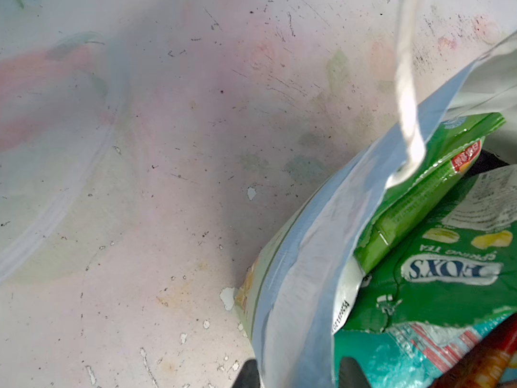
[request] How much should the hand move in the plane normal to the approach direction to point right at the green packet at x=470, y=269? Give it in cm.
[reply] 8.8 cm right, then 2.4 cm down
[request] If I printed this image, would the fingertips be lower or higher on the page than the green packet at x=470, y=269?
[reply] lower
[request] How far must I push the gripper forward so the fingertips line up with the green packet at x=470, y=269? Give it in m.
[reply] ~0.065 m
